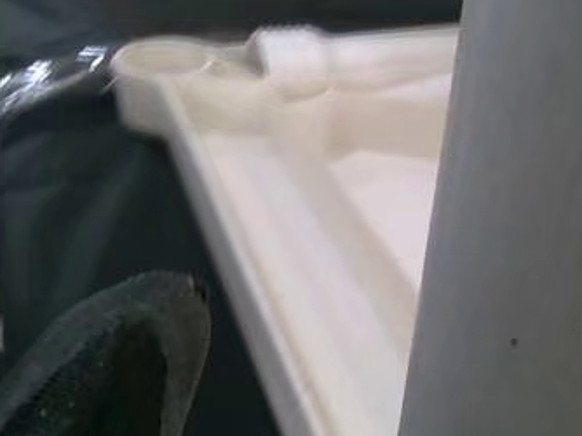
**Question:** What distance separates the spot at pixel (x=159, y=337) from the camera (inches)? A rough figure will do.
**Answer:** 3

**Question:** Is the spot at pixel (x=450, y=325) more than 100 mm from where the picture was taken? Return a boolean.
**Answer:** False

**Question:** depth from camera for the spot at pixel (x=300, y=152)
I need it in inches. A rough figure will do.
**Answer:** 13

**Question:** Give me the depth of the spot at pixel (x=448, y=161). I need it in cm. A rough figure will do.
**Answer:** 6

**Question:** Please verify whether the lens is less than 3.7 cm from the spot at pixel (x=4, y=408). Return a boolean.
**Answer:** False

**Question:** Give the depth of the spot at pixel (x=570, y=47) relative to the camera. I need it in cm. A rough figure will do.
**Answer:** 5

